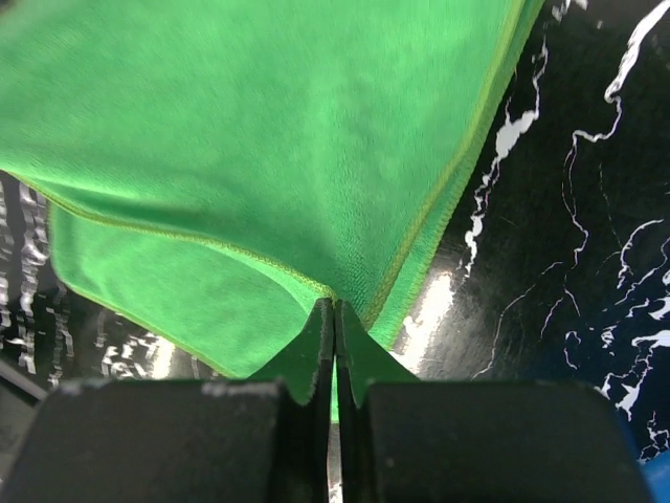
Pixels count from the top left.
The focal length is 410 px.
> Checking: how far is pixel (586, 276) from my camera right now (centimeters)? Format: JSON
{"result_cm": 22.4}
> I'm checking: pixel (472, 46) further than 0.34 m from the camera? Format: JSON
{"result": false}
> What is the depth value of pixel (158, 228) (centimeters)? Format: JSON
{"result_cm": 24.6}
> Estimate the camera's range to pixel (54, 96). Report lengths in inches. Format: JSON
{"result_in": 9.6}
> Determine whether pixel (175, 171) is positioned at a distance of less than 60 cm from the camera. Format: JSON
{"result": true}
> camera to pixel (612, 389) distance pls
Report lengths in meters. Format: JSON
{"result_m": 0.232}
